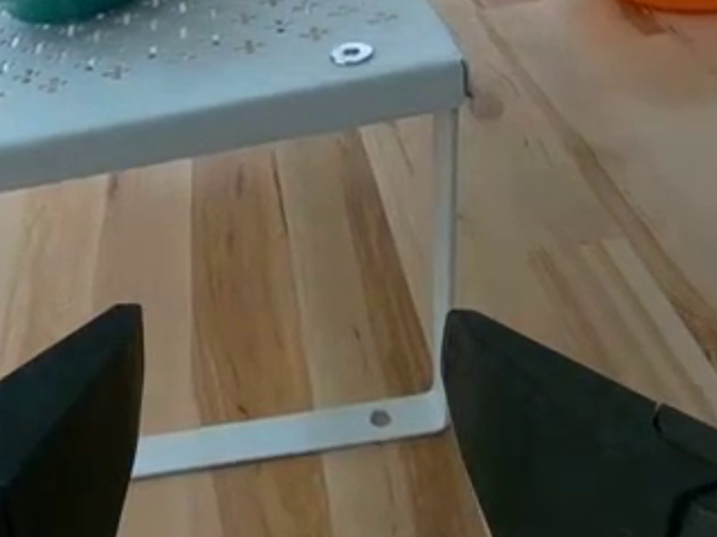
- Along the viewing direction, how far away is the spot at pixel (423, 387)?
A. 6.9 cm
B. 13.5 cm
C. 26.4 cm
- C.
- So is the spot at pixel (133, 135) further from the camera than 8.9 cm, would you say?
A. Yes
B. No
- A.
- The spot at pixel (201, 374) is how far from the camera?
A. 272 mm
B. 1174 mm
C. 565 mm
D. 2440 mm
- A.
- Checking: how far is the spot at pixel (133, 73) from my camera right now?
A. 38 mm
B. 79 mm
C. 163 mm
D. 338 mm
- C.
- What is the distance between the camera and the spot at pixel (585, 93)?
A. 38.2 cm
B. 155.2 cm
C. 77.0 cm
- A.
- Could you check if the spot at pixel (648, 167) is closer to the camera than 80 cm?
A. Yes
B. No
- A.
